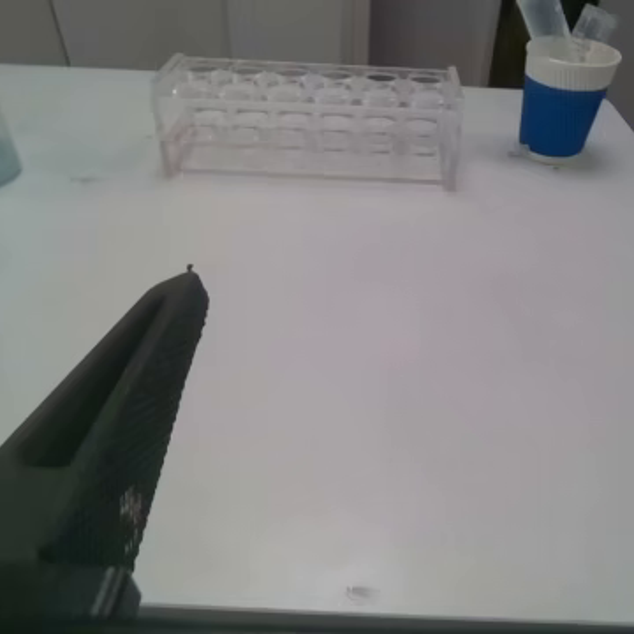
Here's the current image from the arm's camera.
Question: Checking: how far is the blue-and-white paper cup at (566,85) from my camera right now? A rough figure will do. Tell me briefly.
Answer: The depth is 0.46 meters.

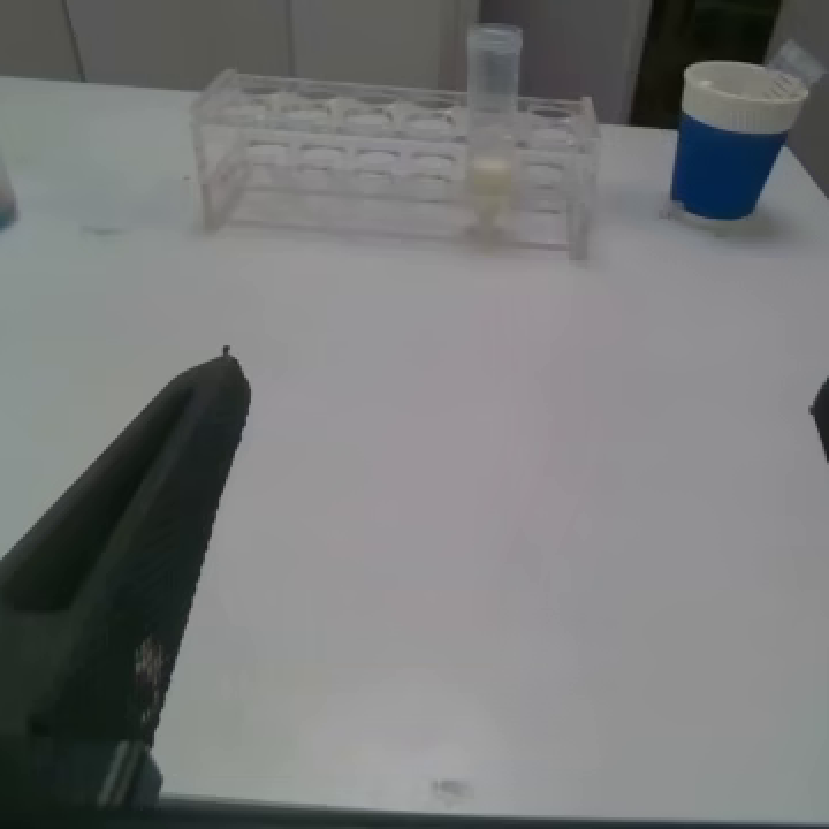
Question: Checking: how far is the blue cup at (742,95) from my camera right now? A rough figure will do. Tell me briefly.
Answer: The depth is 0.49 meters.

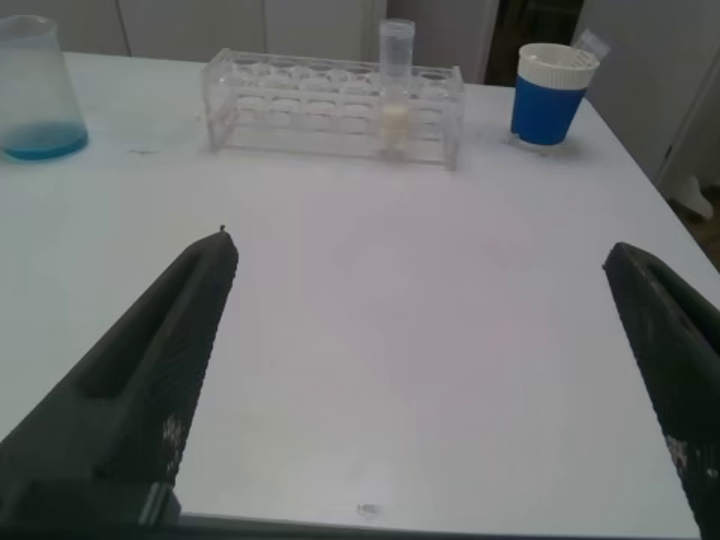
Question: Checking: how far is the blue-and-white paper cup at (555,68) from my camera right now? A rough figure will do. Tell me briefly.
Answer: The depth is 0.45 meters.

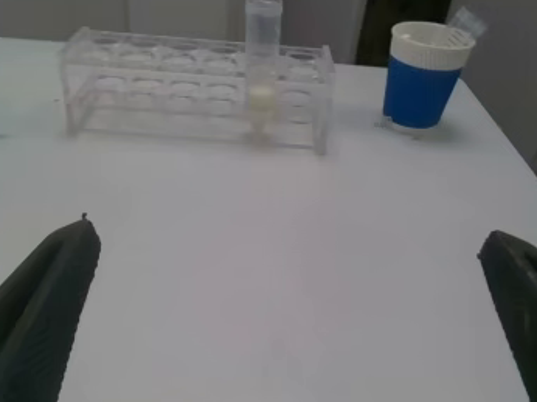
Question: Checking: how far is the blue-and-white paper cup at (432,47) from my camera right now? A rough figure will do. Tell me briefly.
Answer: The depth is 0.45 meters.

